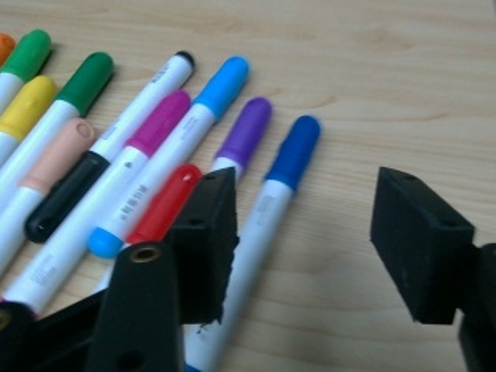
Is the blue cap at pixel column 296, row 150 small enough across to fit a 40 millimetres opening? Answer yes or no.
Yes.

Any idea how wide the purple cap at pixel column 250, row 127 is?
15 millimetres.

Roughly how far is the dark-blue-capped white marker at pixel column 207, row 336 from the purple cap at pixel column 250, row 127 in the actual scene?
100 millimetres.

